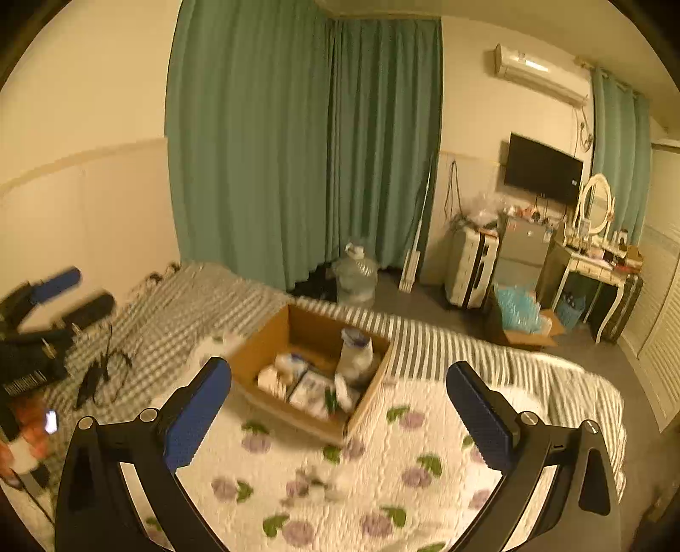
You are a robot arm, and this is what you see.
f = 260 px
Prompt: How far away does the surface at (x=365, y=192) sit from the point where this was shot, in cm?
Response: 215.8 cm.

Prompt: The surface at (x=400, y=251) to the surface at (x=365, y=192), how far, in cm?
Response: 61.1 cm.

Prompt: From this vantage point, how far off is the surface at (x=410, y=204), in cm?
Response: 207.0 cm.

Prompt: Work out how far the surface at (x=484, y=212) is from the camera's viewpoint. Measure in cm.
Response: 157.3 cm.

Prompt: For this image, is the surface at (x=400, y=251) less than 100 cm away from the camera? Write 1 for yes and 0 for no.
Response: 0

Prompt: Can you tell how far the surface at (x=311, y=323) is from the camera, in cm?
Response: 50.3 cm.

